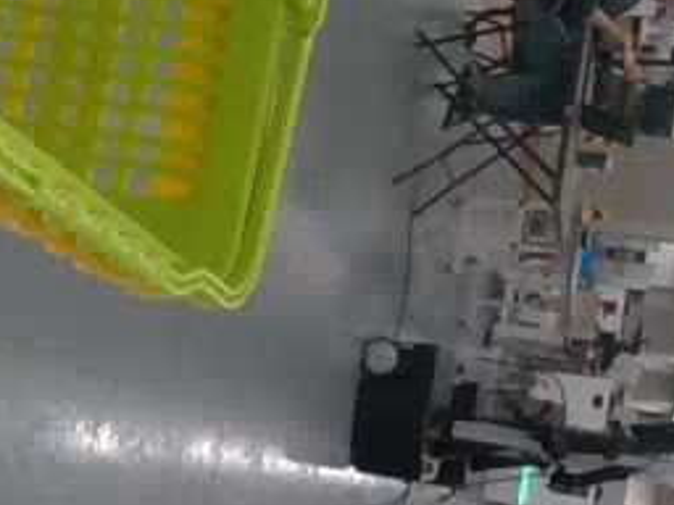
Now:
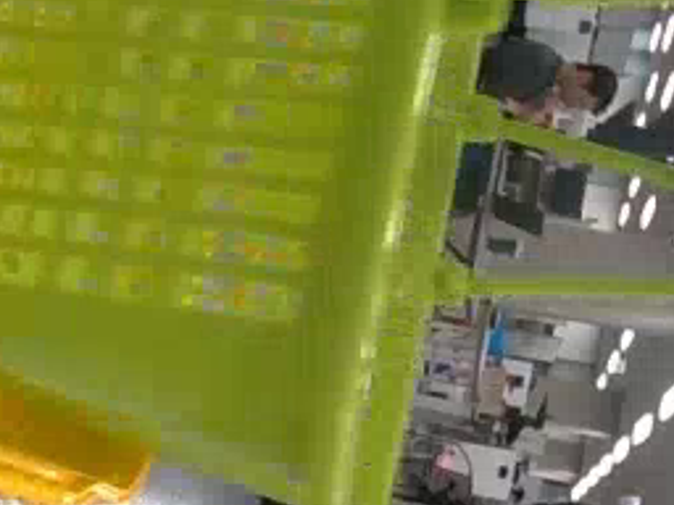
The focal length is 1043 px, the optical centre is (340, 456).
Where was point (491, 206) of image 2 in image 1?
[578, 117]
